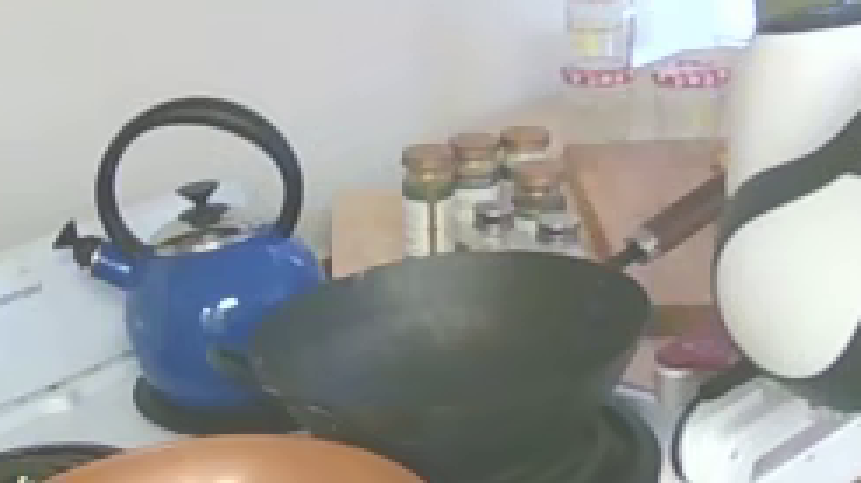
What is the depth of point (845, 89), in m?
0.599
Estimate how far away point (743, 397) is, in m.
0.664
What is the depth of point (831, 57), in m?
0.598
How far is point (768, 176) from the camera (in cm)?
53.7
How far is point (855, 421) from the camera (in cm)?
70.7
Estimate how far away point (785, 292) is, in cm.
52.1
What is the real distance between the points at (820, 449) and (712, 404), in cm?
8.3
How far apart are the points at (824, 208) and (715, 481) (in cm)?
18.3
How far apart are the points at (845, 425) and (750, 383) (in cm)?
7.3
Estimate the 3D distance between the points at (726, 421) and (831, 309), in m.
0.149
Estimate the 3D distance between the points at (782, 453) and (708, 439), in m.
0.055
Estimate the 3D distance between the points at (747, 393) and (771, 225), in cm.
16.2
